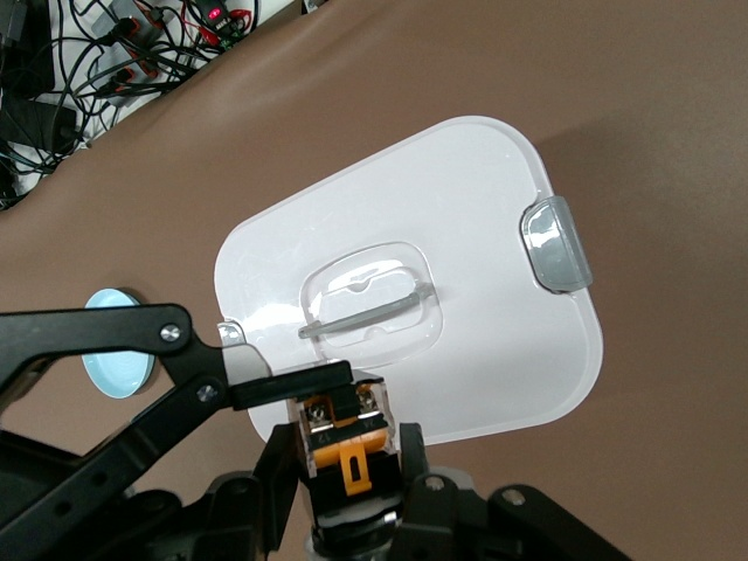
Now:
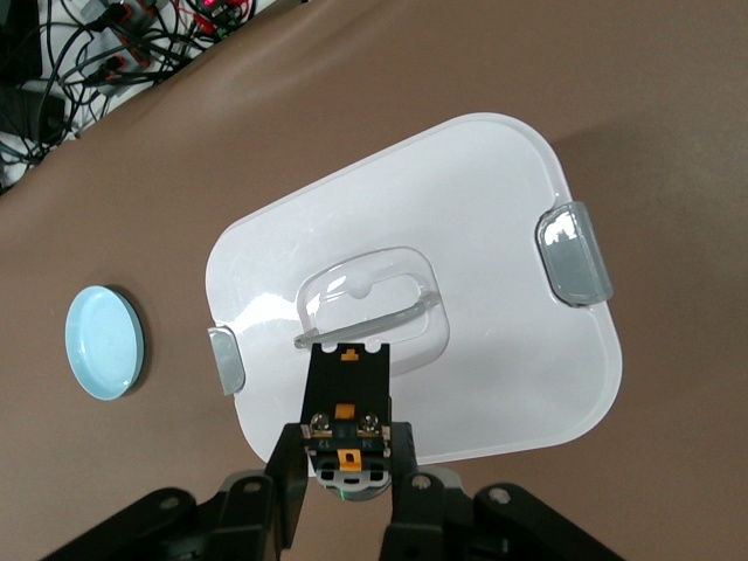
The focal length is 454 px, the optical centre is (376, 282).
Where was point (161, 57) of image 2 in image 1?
[168, 69]
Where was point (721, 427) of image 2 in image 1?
[705, 409]
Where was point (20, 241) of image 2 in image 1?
[34, 247]
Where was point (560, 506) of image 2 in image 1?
[555, 489]
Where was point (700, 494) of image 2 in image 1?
[686, 474]
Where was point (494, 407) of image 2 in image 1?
[486, 389]
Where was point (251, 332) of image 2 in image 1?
[258, 326]
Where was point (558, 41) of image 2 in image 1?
[543, 46]
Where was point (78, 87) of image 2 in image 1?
[90, 98]
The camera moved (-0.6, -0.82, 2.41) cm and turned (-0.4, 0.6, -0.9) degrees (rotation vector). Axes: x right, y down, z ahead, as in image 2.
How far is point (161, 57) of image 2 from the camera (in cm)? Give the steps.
Same point in image 1: (168, 69)
Lens distortion: small
Without the rotation = (168, 69) rotated by (0.4, -0.6, 0.9) degrees = (165, 61)
Shift in x = 165 - 161 = 4 px, too small to triangulate
Depth by eye ≈ 64.1 cm
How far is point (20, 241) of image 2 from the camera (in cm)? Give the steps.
Same point in image 1: (34, 247)
Lens distortion: small
Without the rotation = (34, 247) rotated by (0.4, -0.6, 0.9) degrees = (27, 238)
Shift in x = 27 - 20 = 7 px, too small to triangulate
Depth by eye ≈ 83.3 cm
